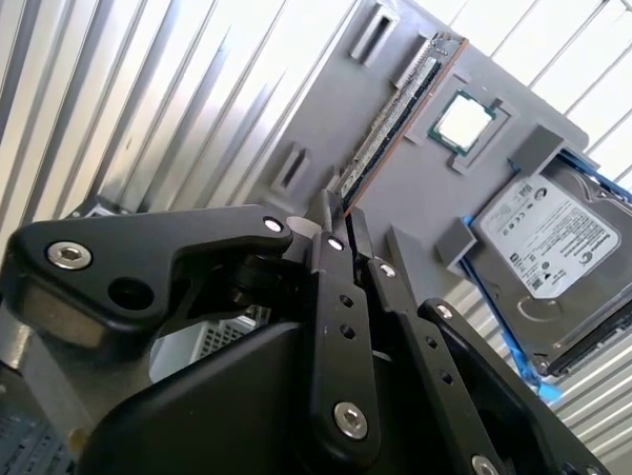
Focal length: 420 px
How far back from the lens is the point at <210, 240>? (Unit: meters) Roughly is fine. The depth is 0.09 m.
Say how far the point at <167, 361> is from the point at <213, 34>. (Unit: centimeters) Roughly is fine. The distance is about 22 cm.
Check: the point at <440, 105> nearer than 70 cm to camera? Yes
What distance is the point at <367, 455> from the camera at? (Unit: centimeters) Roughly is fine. Around 6 cm.
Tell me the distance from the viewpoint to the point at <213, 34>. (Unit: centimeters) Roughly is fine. 29 cm.
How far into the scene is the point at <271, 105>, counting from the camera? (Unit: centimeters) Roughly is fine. Roughly 31 cm.
